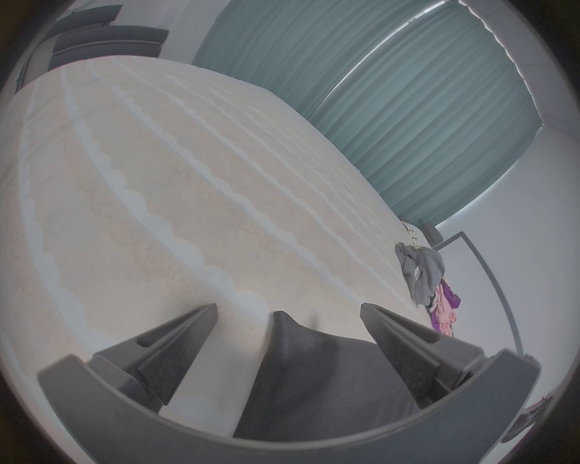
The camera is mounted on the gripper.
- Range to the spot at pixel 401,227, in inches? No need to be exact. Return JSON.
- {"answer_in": 37}
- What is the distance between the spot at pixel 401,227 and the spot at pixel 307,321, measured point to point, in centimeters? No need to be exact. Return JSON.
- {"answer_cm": 112}
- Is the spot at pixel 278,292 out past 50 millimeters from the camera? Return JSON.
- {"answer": true}
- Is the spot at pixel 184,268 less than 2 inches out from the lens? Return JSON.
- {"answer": false}
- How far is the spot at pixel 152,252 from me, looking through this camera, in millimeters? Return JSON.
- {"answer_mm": 78}
